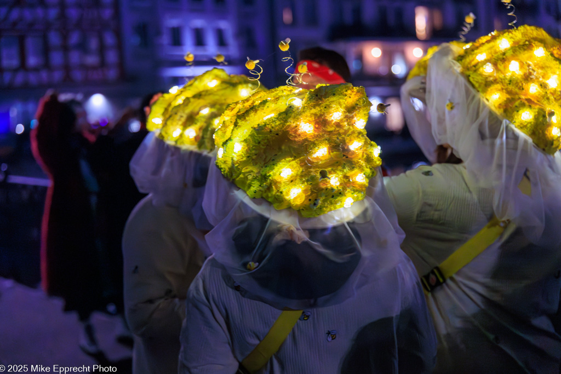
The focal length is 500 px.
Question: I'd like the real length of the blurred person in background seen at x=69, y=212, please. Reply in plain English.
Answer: I'd guess 5.3 ft.

